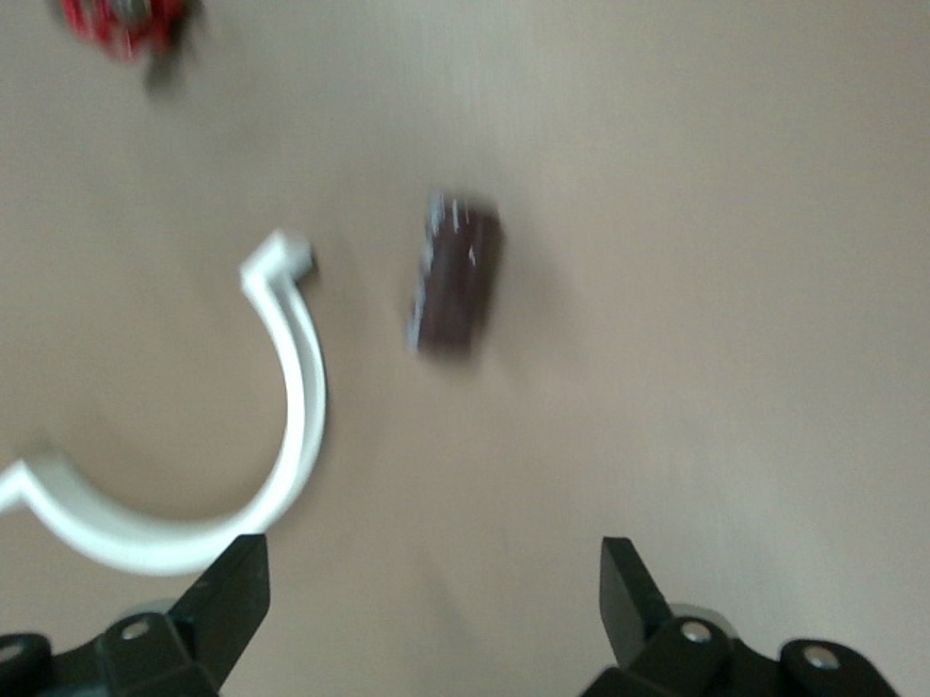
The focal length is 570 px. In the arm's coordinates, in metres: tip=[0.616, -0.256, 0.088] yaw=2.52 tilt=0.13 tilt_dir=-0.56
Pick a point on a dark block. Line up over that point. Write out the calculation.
Dark block: at (454, 276)
Going straight down, the gripper lands at: (473, 471)
Error right in the picture ~ -0.003 m
Error up in the picture ~ 0.086 m
Picture right, in the arm's axes = (cos(yaw), sin(yaw)) = (cos(2.52), sin(2.52)) = (-0.813, 0.582)
Picture up, in the arm's axes = (-sin(yaw), cos(yaw)) = (-0.582, -0.813)
Move = error right * picture right + error up * picture up = -0.003 * (-0.813, 0.582) + 0.086 * (-0.582, -0.813) = (-0.048, -0.072) m
New position = tip + move = (0.616, -0.256) + (-0.048, -0.072) = (0.568, -0.328) m
Distance to move = sqrt((-0.048)**2 + (-0.072)**2) = 0.087 m
Lined up before the move (within 0.02 m)? 0.087 >= 0.02, so no
